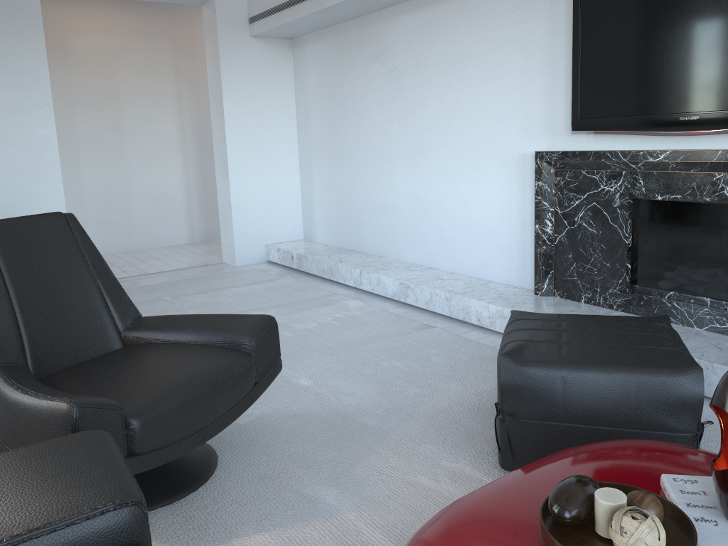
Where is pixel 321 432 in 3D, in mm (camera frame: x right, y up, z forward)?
(-149, -651, 2218)

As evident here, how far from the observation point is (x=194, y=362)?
1.93m

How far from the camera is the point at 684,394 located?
5.62 feet

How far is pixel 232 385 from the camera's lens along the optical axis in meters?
1.91

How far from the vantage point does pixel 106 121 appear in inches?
242

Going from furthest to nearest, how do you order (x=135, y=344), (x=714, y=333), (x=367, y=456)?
(x=714, y=333) → (x=135, y=344) → (x=367, y=456)

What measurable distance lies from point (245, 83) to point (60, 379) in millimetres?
3768

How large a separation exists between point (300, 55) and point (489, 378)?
11.8 ft

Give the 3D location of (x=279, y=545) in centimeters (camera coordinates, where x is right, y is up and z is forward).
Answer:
(-21, -75, 159)

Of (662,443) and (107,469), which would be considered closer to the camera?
(107,469)

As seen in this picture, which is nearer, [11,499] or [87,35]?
[11,499]

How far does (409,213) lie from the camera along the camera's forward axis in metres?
4.35

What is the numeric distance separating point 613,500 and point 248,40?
4.87m

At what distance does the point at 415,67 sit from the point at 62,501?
11.5 feet

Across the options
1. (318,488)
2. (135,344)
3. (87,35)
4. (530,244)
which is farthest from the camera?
(87,35)

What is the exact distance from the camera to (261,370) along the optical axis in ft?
6.75

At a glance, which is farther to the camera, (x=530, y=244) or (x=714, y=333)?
(x=530, y=244)

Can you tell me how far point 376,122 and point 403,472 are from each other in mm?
3044

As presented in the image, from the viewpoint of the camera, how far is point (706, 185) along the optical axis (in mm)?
2604

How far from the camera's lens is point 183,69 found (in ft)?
21.3

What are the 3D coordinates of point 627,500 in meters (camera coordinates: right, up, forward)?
(0.44, -0.42, 1.05)

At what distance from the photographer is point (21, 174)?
14.4 feet

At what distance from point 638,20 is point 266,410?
2.22m
